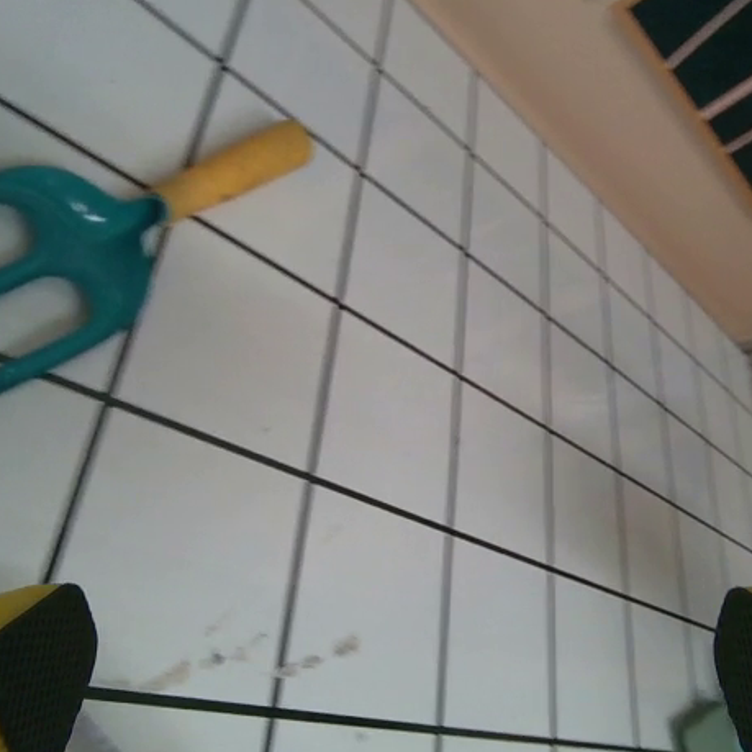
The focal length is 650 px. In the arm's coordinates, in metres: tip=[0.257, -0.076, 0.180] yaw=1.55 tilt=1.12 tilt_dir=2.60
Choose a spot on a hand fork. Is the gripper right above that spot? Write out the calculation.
Hand fork: at (38, 261)
Spot straight below the gripper: (9, 648)
Error right in the image ≈ -0.024 m (measured parallel to the ground, though from here the point appears right of the landing spot)
Error up in the image ≈ 0.130 m
Image right, in the arm's axes = (cos(yaw), sin(yaw)) = (cos(1.55), sin(1.55)) = (0.021, 1.000)
Image up, in the arm's axes = (-sin(yaw), cos(yaw)) = (-1.000, 0.021)
Move = error right × image right + error up × image up = -0.024 × (0.021, 1.000) + 0.130 × (-1.000, 0.021) = (-0.131, -0.021) m
Goal = tip + move = (0.257, -0.076) + (-0.131, -0.021) = (0.126, -0.097) m
Distance to move = √((-0.131)² + (-0.021)²) = 0.133 m
Lined up (within 0.02 m)? 0.133 ≥ 0.02, so no
